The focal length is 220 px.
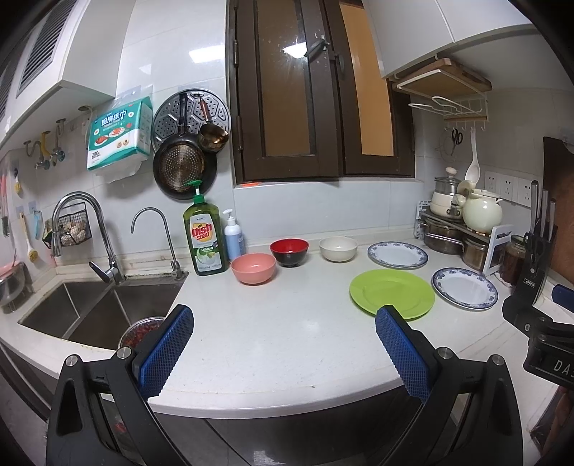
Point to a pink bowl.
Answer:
(253, 268)

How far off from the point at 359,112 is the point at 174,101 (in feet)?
2.225

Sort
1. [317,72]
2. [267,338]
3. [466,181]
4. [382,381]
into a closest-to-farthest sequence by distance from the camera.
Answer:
[382,381], [267,338], [466,181], [317,72]

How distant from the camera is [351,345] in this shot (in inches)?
14.11

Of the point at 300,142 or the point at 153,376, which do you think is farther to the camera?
the point at 300,142

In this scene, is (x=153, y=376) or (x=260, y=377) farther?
(x=260, y=377)

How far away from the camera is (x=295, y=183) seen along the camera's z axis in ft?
2.342

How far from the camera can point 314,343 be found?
37.3cm

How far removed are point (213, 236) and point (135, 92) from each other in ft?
2.057

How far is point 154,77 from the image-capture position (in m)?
0.509

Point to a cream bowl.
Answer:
[337,248]

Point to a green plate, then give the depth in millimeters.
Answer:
[392,294], 484 millimeters

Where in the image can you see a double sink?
(86,308)

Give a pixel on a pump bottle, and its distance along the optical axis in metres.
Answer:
(234, 239), 0.678 metres

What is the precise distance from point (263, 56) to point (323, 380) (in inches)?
37.84

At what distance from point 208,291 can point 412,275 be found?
561 millimetres

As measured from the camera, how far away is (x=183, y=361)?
33.3 centimetres

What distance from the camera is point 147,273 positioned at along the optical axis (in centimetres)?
69.8

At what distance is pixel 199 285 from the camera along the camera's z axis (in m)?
0.602

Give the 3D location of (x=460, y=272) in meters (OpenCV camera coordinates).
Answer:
(0.538, 0.087, 0.511)

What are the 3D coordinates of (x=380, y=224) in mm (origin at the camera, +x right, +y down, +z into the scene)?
(374, -73, 803)

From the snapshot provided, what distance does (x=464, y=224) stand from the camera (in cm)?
56.9
